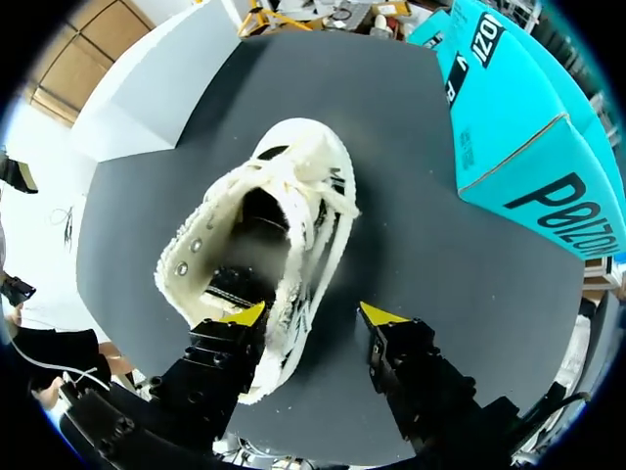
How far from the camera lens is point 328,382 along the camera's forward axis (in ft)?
0.548

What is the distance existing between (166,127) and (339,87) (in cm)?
24.6

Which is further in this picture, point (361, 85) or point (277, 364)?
point (361, 85)

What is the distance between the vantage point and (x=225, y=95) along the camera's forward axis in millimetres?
244

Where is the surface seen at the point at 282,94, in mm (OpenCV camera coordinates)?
(-43, -183, 228)

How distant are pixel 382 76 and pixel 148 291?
0.440 m

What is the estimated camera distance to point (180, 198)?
0.729ft

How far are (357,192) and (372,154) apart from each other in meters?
0.046

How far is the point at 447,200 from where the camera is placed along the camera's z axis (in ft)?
0.591

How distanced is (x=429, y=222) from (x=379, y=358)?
15.0cm

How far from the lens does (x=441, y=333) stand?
0.525ft

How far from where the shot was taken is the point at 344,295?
0.590 ft

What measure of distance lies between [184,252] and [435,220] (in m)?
0.212

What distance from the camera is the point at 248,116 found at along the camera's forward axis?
8.99 inches

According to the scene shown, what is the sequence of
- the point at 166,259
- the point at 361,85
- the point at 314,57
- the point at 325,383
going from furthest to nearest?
1. the point at 314,57
2. the point at 361,85
3. the point at 325,383
4. the point at 166,259

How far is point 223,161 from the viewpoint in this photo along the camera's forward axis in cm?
22.1

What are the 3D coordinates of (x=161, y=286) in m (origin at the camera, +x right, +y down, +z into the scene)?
(-0.091, 0.032, 0.096)

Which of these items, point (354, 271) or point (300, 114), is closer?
point (354, 271)

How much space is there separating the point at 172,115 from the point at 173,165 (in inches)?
3.13

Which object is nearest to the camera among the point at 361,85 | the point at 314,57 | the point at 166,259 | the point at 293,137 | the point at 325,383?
the point at 166,259

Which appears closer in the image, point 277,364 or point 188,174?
point 277,364

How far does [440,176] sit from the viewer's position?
184 mm

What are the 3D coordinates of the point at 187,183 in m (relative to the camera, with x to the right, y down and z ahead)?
(-0.163, -0.063, 0.224)
